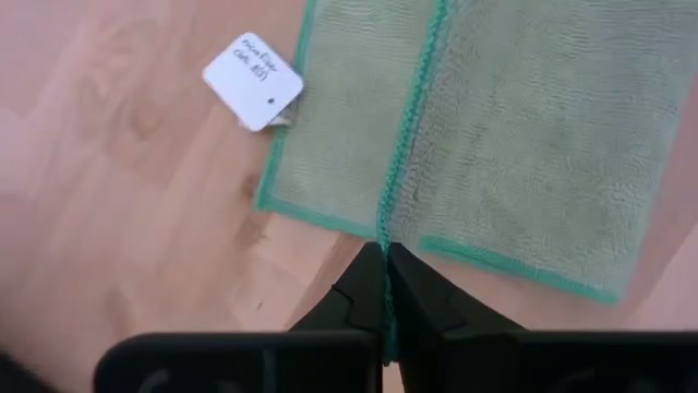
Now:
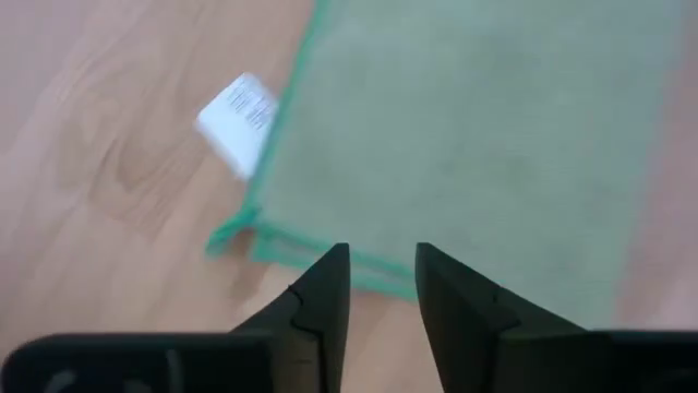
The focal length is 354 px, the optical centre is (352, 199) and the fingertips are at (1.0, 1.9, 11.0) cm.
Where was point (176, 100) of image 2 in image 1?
[182, 56]
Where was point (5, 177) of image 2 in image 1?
[31, 131]
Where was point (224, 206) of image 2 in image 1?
[229, 154]
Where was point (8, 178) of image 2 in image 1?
[33, 132]
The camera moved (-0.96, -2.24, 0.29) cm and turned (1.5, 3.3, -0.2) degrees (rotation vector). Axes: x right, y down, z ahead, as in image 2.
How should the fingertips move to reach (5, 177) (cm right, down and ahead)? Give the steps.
In image 1: (31, 131)
Lens distortion: small
With the camera's turn undone = (31, 131) rotated by (-1.5, -3.3, 0.2) degrees = (-6, 136)
Disparity in y = 136 - 177 = -41 px
Pixels from centre = 136 - 199 = -63 px
Depth = (focal length · move down - pixels from centre · move ahead) / disparity = (354 · (-2.24) - (-63) · 0.29) / (-41) = (-792.96 - (-18.27)) / (-41) = -774.69 / (-41) = 18.9 cm
Right of the camera ≈ -18.7 cm
Down from the camera ≈ -1.2 cm
From the fingertips = (right, down, depth) - fingertips = (-18.7, -1.2, 18.9) - (1.0, 1.9, 11.0) = (-19.7, -3.1, 7.9) cm
Between the fingers? no
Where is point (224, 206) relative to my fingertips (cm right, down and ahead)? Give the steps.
In image 1: (229, 154)
Lens distortion: small
With the camera's turn undone = (229, 154) rotated by (-1.5, -3.3, 0.2) degrees = (206, 162)
Disparity in y = 162 - 206 = -44 px
Pixels from centre = 162 - 199 = -37 px
Depth = (focal length · move down - pixels from centre · move ahead) / disparity = (354 · (-2.24) - (-37) · 0.29) / (-44) = (-792.96 - (-10.73)) / (-44) = -782.23 / (-44) = 17.8 cm
Right of the camera = (x - centre x) · depth / focal length = (224 - 352) · 17.8 / 354 = -6.4 cm
Down from the camera = (y - centre y) · depth / focal length = (206 - 199) · 17.8 / 354 = 0.4 cm
From the fingertips = (right, down, depth) - fingertips = (-6.4, 0.4, 17.8) - (1.0, 1.9, 11.0) = (-7.4, -1.5, 6.8) cm
Between the fingers? no
